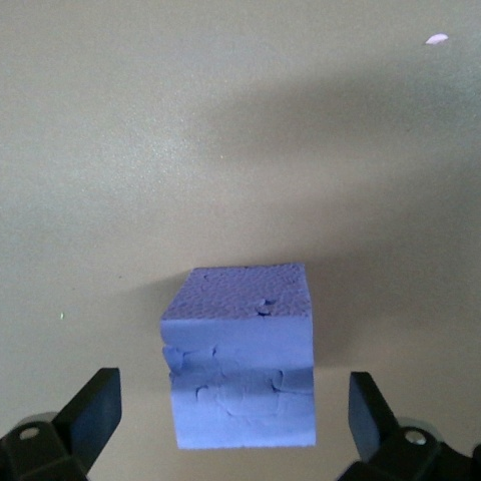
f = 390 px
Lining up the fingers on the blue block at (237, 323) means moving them zero centimetres to the right and three centimetres up.
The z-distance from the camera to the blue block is fifteen centimetres.
